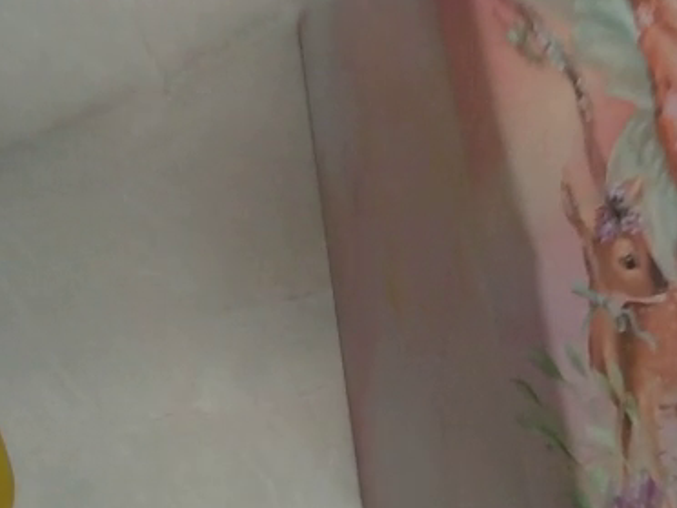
The depth of pixel (141, 246) is 19.4 centimetres.
The segment joining pixel (104, 224) and pixel (250, 299) has a length of 4.5 centimetres.
Straight-line distance, pixel (204, 166) to pixel (141, 246): 3.1 centimetres.
Depth comparison of pixel (24, 459) and pixel (204, 166): the farther is pixel (204, 166).
